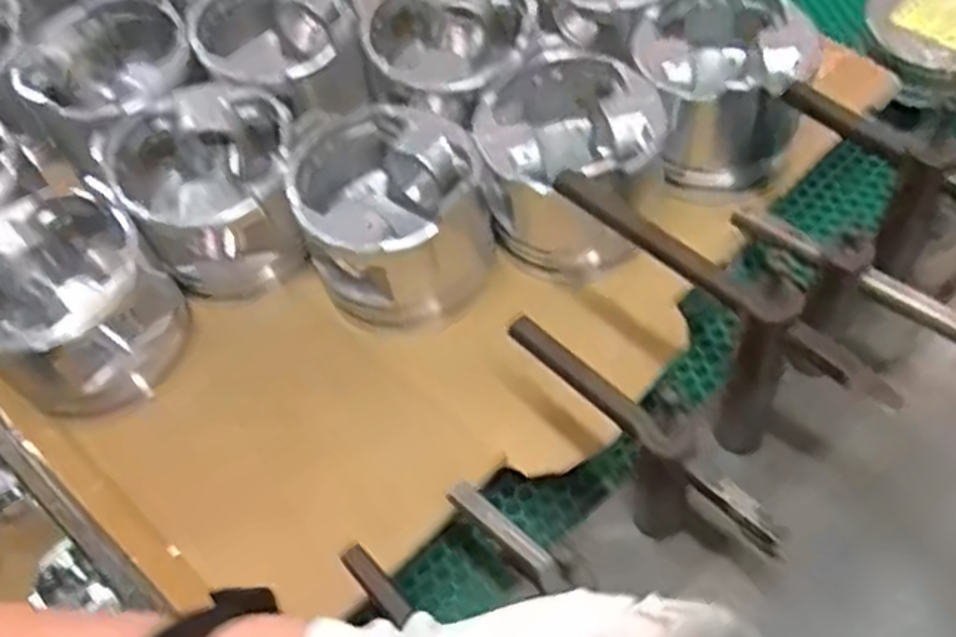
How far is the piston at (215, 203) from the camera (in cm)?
50.1
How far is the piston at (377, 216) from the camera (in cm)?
49.4
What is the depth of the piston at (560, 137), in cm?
50.5
